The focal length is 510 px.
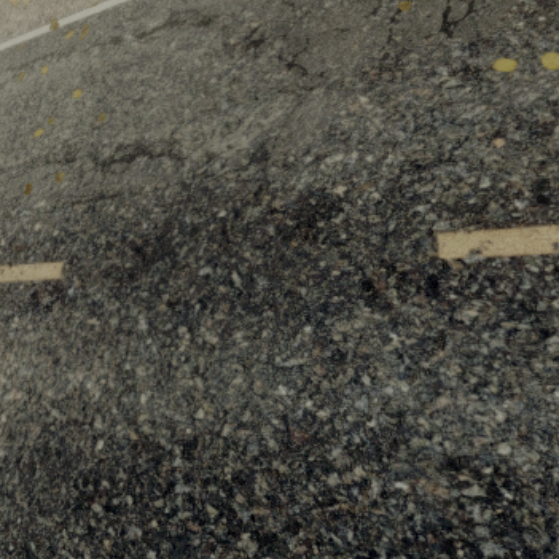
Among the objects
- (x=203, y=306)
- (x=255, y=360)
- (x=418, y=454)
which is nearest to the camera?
(x=418, y=454)

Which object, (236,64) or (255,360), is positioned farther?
(236,64)

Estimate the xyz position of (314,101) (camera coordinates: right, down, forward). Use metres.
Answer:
(0.28, -1.51, 4.21)

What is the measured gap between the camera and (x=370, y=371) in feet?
11.3

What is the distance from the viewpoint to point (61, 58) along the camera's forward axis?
607 cm

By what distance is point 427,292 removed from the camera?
11.3 ft

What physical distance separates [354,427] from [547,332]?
126 centimetres

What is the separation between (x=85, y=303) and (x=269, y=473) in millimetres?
2293

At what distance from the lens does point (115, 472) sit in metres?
4.04

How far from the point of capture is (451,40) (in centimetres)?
387

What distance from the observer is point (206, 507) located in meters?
3.68

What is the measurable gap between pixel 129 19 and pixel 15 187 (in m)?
2.43

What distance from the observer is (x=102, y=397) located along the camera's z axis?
4257mm

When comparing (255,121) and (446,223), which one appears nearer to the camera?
(446,223)

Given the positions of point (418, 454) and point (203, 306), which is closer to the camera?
point (418, 454)

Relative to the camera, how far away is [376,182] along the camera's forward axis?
149 inches

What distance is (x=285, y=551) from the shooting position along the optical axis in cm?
340

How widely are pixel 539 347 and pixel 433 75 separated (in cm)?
207

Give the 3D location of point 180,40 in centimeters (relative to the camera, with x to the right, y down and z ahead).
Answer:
(-107, -258, 519)

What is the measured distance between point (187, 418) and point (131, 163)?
2.54 m

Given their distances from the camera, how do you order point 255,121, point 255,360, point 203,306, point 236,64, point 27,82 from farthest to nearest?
point 27,82, point 236,64, point 255,121, point 203,306, point 255,360

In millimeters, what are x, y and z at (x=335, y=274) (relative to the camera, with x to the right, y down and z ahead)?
(380, -50, 3713)

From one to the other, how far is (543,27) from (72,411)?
469cm
